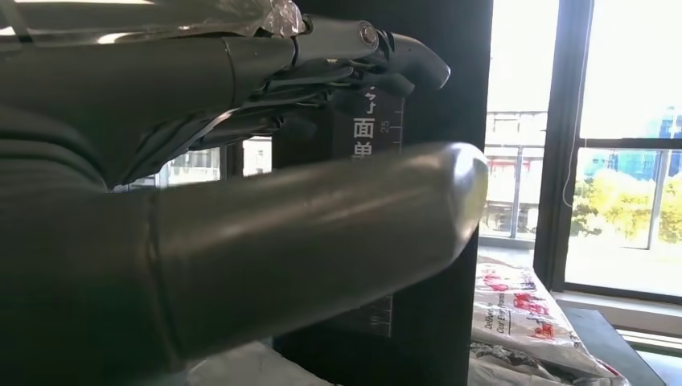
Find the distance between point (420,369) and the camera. roughly 26.3 cm
